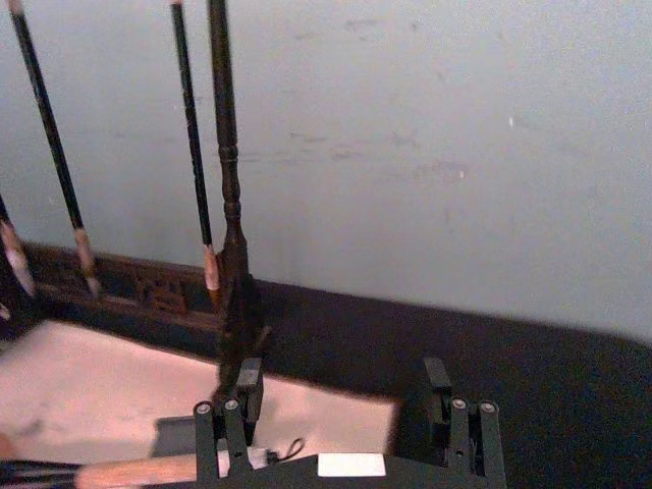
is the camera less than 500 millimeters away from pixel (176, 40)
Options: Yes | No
Yes

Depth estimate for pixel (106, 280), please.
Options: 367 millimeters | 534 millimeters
367 millimeters

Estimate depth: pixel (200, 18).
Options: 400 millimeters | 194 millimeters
400 millimeters

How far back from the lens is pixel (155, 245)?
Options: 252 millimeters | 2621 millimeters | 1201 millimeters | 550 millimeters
550 millimeters

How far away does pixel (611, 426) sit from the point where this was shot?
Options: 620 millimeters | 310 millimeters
310 millimeters

